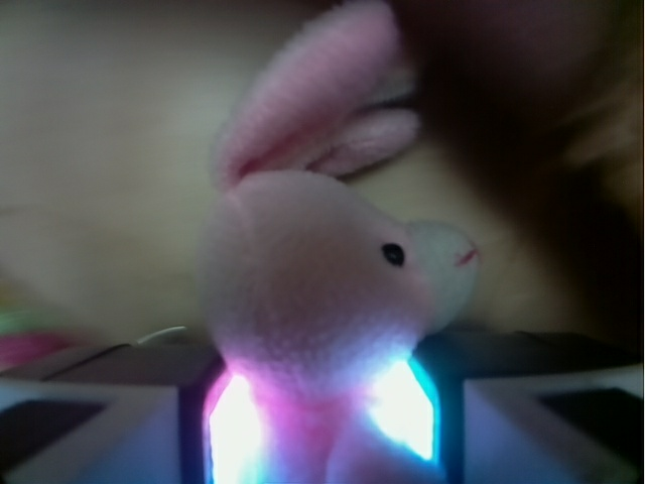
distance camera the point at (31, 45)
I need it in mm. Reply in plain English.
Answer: The point at (31, 45) sits about 74 millimetres away.
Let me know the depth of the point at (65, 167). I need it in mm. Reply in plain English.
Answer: Roughly 80 millimetres from the viewpoint.
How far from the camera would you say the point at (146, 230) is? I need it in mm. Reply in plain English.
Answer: 85 millimetres from the camera.
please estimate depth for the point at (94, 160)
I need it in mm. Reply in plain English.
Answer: I'd say 80 millimetres.
